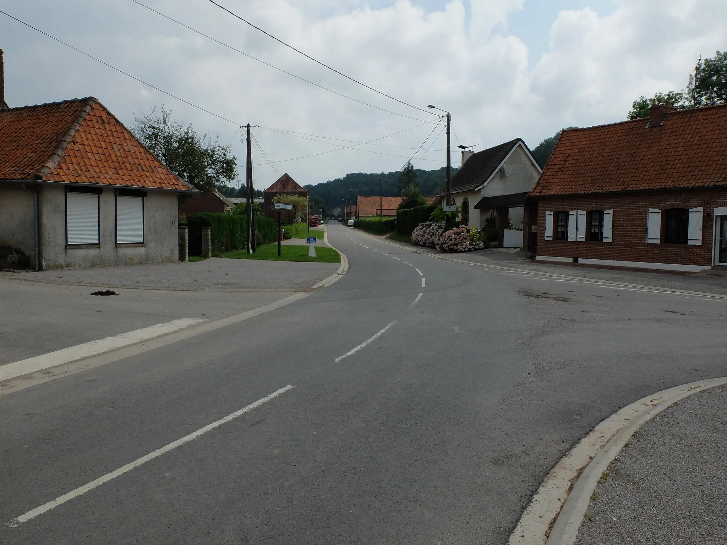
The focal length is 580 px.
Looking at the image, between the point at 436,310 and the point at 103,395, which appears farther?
the point at 436,310

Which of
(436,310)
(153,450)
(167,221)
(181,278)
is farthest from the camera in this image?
(167,221)

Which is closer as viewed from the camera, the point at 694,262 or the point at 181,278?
the point at 181,278

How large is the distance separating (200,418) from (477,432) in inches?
112

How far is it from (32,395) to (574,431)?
6195mm

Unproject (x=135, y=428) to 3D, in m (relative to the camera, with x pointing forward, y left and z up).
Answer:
(5.79, 2.26, -1.55)

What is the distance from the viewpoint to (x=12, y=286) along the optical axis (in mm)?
15805

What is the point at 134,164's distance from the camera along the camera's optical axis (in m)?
23.4

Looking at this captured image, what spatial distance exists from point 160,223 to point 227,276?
18.2ft

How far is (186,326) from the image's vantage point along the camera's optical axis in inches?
457

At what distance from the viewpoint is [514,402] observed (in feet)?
22.1

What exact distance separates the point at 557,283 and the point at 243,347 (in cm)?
1448

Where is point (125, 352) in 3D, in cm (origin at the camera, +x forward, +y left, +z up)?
(934, 383, -129)

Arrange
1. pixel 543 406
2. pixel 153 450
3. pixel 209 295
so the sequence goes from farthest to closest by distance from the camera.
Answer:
pixel 209 295, pixel 543 406, pixel 153 450

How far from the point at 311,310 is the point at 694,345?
791 centimetres

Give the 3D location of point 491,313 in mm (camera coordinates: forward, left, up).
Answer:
(13250, -2913, -941)

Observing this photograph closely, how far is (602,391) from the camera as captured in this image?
7.18 meters

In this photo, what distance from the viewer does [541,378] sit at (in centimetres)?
778

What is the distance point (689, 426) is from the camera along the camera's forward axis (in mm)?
5777

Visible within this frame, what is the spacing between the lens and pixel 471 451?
527 cm

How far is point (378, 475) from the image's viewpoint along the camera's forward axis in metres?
4.71

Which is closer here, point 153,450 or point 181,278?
point 153,450

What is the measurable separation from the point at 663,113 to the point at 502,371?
84.7 feet
